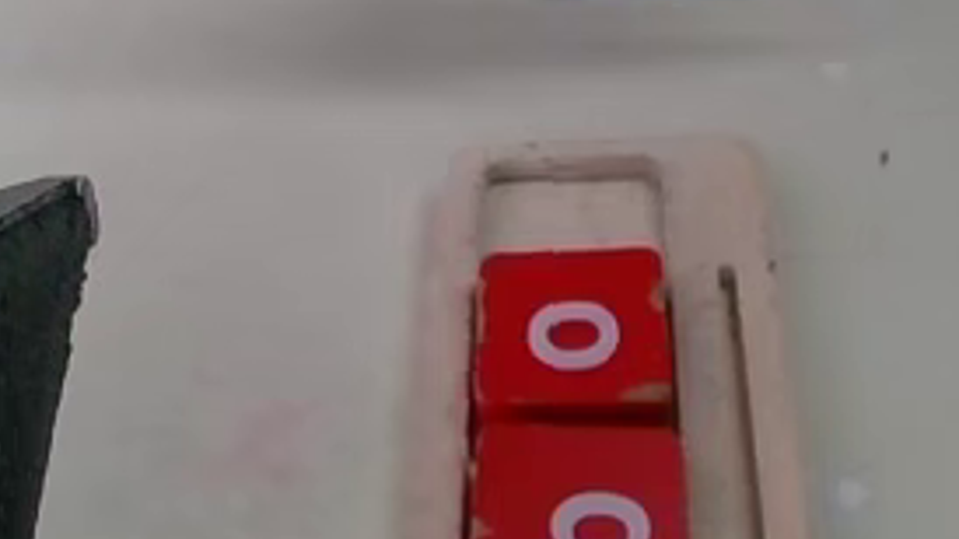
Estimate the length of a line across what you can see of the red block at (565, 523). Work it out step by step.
Actual size ~ 3.0 cm
Edges: (474, 523), (684, 523)
Size in pixels = 684 - 474 = 210 px
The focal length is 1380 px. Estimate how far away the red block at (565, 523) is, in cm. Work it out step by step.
Distance from the camera = focal length * actual size / size in pixels = 1380 * 3.0 / 210 = 19.7 cm
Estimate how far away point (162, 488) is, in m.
0.215
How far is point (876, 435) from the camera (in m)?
0.212
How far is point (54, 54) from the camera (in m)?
0.287
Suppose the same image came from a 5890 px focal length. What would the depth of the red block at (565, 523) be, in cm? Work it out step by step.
Distance from the camera = focal length * actual size / size in pixels = 5890 * 3.0 / 210 = 84.1 cm
